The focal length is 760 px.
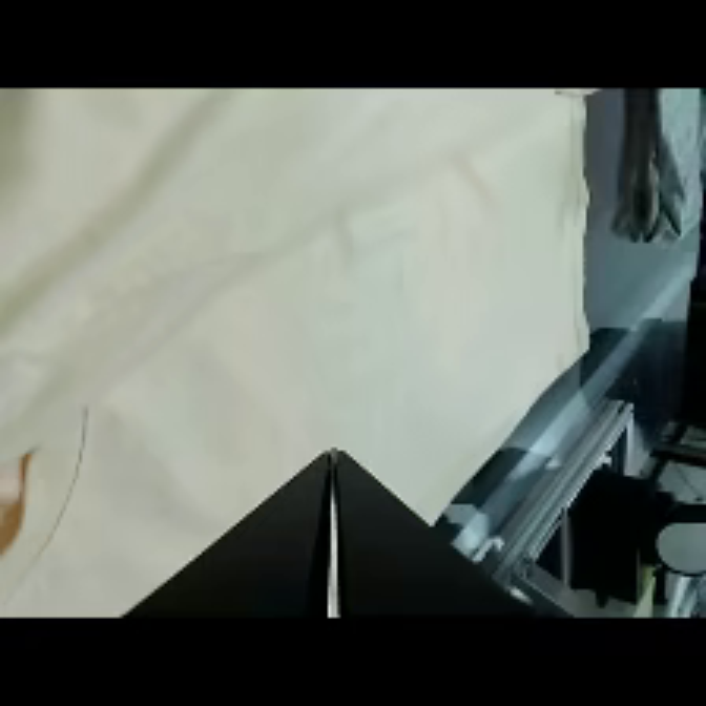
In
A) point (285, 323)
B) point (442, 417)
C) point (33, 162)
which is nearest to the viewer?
point (33, 162)

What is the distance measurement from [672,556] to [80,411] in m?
0.69

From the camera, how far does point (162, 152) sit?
1.041ft

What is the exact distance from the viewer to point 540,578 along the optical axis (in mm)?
718

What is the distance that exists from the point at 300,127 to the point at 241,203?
0.06 metres

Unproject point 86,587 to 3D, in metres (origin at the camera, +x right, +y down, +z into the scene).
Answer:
(-0.105, 0.096, 0.327)

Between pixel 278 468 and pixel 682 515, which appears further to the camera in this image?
pixel 682 515

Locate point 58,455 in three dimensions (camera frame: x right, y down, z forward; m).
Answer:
(-0.109, 0.036, 0.304)

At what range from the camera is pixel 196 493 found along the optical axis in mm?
371

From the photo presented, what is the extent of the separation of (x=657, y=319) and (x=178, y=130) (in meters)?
0.90

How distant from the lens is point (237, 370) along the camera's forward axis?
0.38m

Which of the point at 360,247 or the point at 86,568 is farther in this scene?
the point at 360,247

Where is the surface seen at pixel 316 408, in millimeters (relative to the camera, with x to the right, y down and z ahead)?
(-7, 25, 439)

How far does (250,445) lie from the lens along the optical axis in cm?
39.7

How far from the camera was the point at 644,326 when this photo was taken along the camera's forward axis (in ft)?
3.31

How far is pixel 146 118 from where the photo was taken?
308 mm

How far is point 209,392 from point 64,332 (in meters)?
0.09

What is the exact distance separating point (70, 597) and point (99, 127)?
0.19 metres

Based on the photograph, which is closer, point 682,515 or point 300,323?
point 300,323

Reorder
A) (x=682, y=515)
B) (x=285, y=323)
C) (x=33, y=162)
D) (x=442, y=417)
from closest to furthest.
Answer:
(x=33, y=162)
(x=285, y=323)
(x=442, y=417)
(x=682, y=515)

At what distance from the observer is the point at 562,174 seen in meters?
0.68

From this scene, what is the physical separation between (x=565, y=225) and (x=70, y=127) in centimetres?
53.2

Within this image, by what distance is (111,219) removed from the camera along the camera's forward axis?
0.30 m
